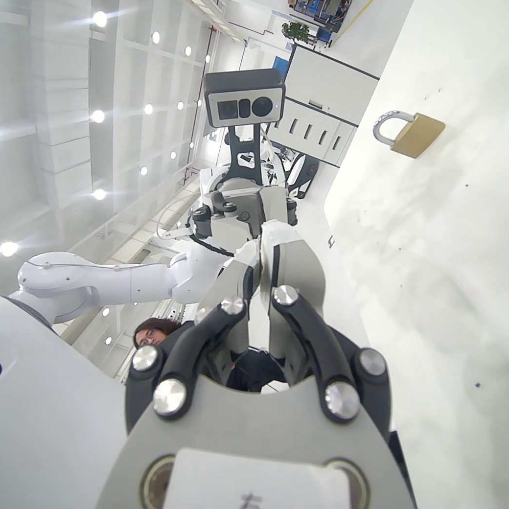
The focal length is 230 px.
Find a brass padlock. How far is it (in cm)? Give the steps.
Position in the image: (420, 131)
Opposite edges: (377, 120), (432, 142)
Span in pixels = sqrt((432 - 377)^2 + (142 - 120)^2) = 59 px
Real span ≈ 6.3 cm
Distance from the camera = focal length * real span / span in pixels = 230 * 6.3 / 59 = 24.6 cm
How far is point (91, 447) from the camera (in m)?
0.274
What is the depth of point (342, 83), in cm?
204.2
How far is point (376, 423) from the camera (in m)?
0.055
